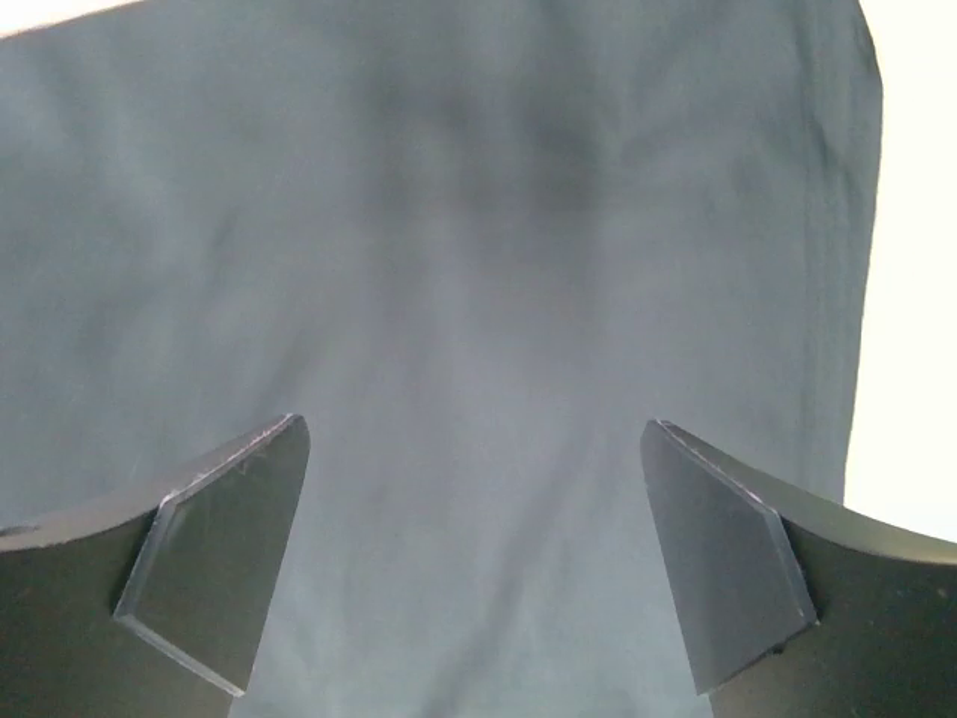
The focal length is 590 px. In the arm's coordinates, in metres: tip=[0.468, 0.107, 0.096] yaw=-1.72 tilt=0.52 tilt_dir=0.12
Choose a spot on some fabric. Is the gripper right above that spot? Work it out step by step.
Fabric: at (486, 235)
Going straight down, the gripper lands at: (507, 322)
Error right in the picture ≈ -0.009 m
Error up in the picture ≈ 0.034 m
Picture right, in the arm's axes = (cos(yaw), sin(yaw)) = (cos(-1.72), sin(-1.72)) = (-0.149, -0.989)
Picture up, in the arm's axes = (-sin(yaw), cos(yaw)) = (0.989, -0.149)
Move = error right * picture right + error up * picture up = -0.009 * (-0.149, -0.989) + 0.034 * (0.989, -0.149) = (0.035, 0.004) m
Goal = tip + move = (0.468, 0.107) + (0.035, 0.004) = (0.503, 0.111) m
Length of the move = sqrt(0.035^2 + 0.004^2) = 0.035 m
Lined up (within 0.02 m)? 0.035 >= 0.02, so no
